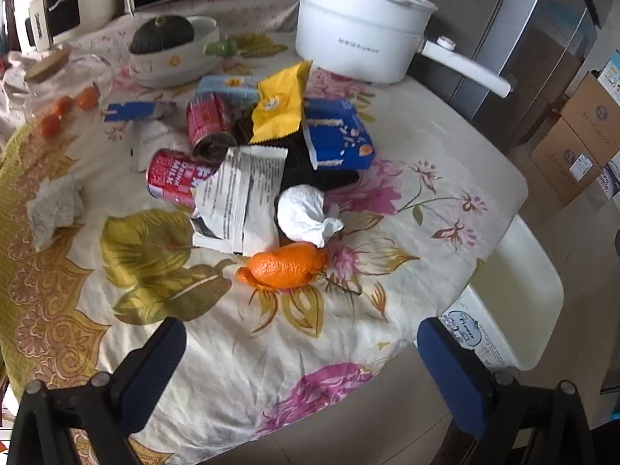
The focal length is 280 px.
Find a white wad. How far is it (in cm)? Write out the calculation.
Pixel: (306, 214)
Opposite edges: (286, 236), (324, 198)
Apparent span = √((324 − 286)² + (236 − 198)²) = 54 px
Physical span ≈ 4.4 cm
Depth = focal length × physical span ÷ apparent span = 280 × 4.4 ÷ 54 = 22.8 cm
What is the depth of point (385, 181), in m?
0.30
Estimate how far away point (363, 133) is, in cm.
24.7
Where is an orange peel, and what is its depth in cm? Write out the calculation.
Pixel: (283, 268)
Opposite edges: (239, 279), (328, 258)
Apparent span = √((328 − 239)² + (279 − 258)²) = 91 px
Physical span ≈ 7.3 cm
Depth = focal length × physical span ÷ apparent span = 280 × 7.3 ÷ 91 = 22.5 cm
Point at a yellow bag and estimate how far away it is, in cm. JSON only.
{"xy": [278, 101], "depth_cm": 27.4}
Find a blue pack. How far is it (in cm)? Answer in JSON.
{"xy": [337, 134], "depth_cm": 24.1}
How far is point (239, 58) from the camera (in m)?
0.40
